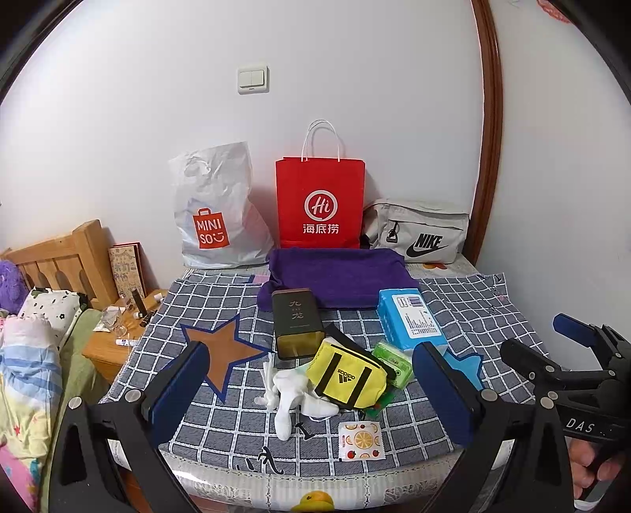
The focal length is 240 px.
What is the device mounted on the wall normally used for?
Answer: The wall-mounted switch is normally used for turning lights on and off.
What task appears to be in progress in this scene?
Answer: Gripper devices appear to be positioned to handle or sort the assorted items laid out in front of them.
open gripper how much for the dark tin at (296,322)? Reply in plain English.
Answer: I'd estimate 0.079 meters.
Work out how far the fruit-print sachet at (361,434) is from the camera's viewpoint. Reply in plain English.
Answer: Maybe 0.278 meters.
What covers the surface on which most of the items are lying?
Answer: The surface is covered with a dark grey cloth that has a white grid pattern.
